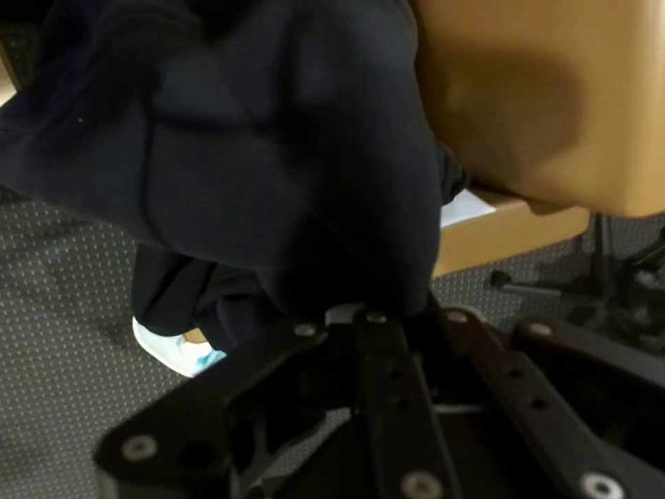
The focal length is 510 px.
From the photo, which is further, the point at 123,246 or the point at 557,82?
the point at 123,246

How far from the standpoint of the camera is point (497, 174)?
83.6 cm

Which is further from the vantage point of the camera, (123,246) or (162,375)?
(162,375)

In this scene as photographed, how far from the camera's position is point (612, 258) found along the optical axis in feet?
5.831

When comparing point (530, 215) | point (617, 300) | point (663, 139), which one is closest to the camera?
point (663, 139)

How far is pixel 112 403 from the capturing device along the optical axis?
1.607 metres

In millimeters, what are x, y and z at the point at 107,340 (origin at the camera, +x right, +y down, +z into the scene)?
(-688, 279, 1511)

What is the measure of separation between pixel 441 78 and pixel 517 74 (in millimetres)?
172

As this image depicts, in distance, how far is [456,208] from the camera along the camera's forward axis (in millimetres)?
804

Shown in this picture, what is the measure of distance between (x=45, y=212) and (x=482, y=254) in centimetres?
112.5

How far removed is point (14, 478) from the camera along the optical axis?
1630 mm

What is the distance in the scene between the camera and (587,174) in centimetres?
69.9

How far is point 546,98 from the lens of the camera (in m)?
0.688

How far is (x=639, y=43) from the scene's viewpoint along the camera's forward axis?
22.39 inches

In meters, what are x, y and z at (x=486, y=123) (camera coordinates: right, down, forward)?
(0.237, -0.196, 0.806)

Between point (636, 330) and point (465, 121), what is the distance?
4.228 feet

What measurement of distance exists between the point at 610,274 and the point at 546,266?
0.682 ft
